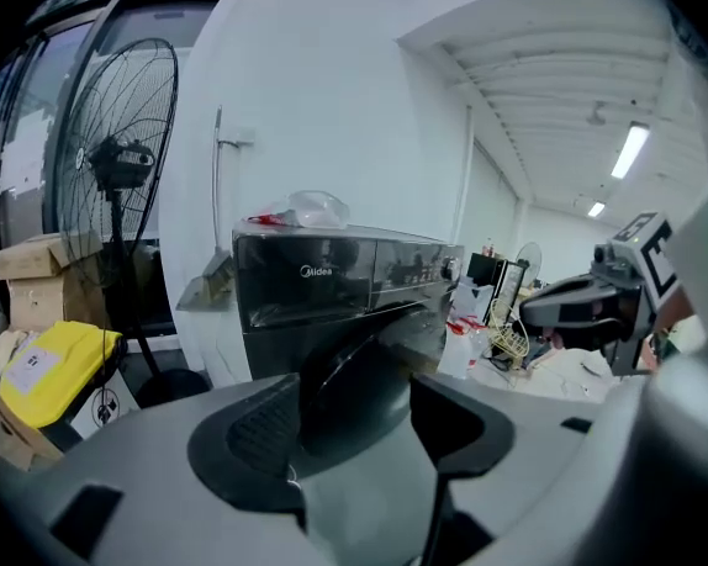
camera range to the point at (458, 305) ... 1455 millimeters
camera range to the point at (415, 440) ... 691 millimeters
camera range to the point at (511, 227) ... 3800 millimeters
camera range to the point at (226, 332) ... 698 millimeters
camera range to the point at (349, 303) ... 306 millimeters
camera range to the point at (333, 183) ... 974 millimeters
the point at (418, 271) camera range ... 381 millimeters
